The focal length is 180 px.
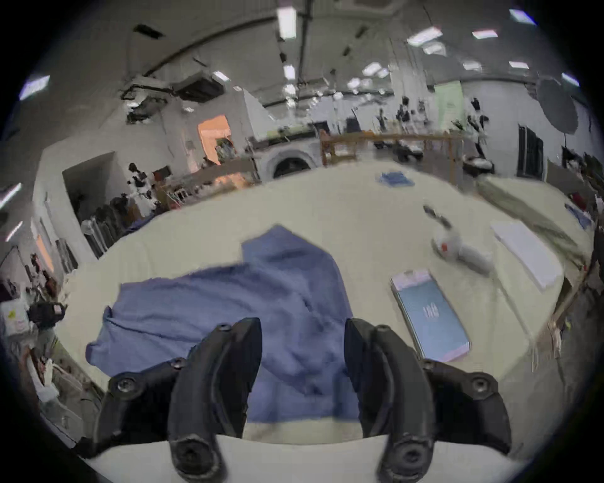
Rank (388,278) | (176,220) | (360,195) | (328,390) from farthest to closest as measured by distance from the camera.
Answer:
(176,220), (360,195), (388,278), (328,390)

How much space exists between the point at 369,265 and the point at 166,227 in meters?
0.991

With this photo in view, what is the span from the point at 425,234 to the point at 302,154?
4.549 feet

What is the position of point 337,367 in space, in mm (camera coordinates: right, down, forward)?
(42, 152, 179)

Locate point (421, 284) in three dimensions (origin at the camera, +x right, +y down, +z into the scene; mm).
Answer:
(192, 68, 242)

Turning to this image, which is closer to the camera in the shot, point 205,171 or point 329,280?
point 329,280

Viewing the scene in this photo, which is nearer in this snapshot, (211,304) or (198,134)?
(211,304)

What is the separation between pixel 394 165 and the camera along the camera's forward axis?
898 mm

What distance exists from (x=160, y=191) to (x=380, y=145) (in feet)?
23.330

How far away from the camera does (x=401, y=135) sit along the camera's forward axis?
1.353m

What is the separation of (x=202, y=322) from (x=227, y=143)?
186.9 centimetres

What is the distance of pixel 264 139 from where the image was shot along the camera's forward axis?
1393 mm

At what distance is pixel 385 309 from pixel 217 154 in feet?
6.589

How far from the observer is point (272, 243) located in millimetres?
410

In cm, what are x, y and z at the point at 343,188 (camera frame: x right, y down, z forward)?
(16.5, -21.3, 68.6)

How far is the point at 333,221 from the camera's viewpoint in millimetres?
473

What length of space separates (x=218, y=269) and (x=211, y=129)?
276.09 inches

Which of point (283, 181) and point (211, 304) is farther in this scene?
point (283, 181)

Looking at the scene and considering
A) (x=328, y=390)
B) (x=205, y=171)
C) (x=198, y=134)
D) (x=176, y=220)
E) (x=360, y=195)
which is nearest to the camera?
(x=328, y=390)

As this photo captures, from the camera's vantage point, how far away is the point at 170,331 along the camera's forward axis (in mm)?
258

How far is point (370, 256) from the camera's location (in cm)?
33.5

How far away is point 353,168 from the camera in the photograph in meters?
0.957

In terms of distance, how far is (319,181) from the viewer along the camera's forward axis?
32.50 inches
